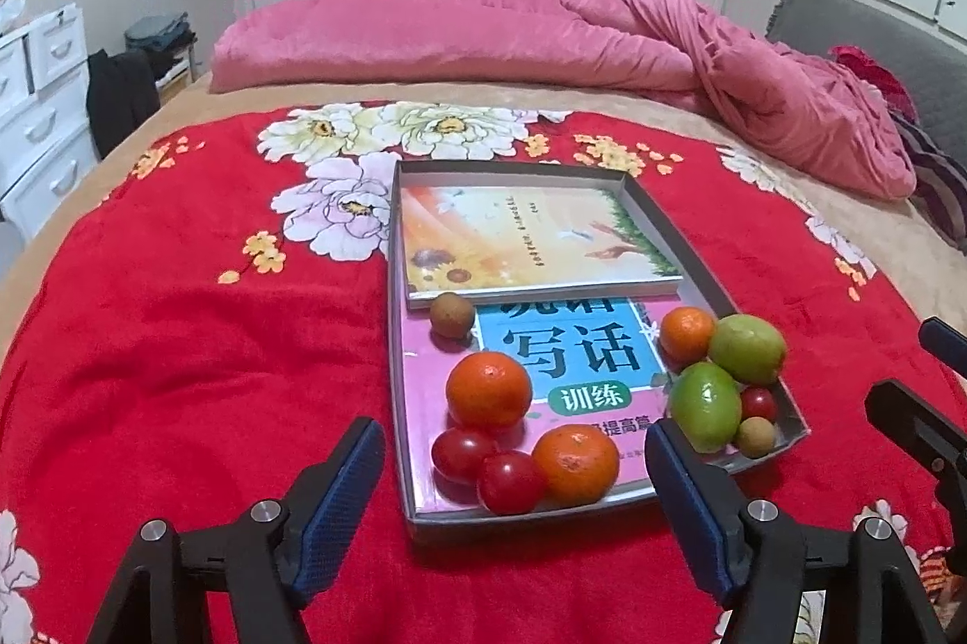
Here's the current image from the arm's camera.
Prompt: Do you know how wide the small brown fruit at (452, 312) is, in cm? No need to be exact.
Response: around 3 cm

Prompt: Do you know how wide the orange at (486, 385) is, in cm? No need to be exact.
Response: around 4 cm

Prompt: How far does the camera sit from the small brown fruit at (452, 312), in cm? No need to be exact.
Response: around 24 cm

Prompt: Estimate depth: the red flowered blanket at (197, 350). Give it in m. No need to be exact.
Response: around 0.21 m

